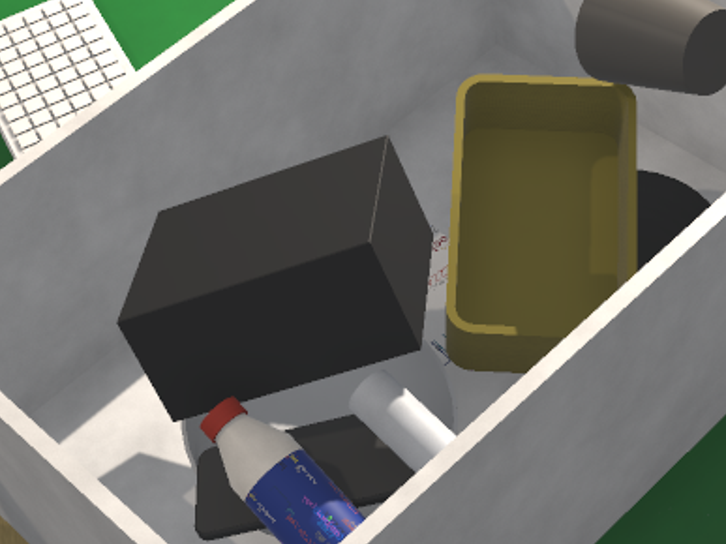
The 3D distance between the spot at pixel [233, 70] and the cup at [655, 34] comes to 0.3 m.
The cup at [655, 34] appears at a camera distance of 1.2 m.
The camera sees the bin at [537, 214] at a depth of 1.3 m.
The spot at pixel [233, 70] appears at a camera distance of 1.3 m.
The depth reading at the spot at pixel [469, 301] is 1.3 m.
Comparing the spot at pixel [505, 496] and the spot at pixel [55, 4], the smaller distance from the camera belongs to the spot at pixel [505, 496].
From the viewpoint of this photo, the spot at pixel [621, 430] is 1.1 m away.
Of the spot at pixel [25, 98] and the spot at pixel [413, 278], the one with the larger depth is the spot at pixel [25, 98].
